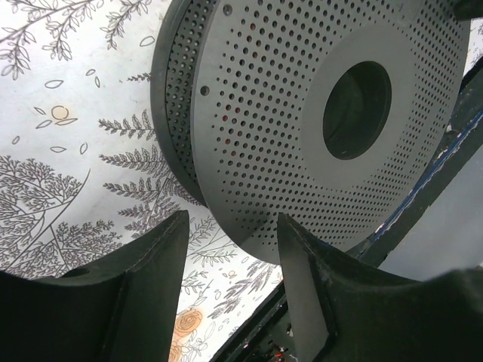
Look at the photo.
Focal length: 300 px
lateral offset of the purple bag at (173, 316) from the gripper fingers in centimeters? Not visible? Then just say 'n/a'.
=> n/a
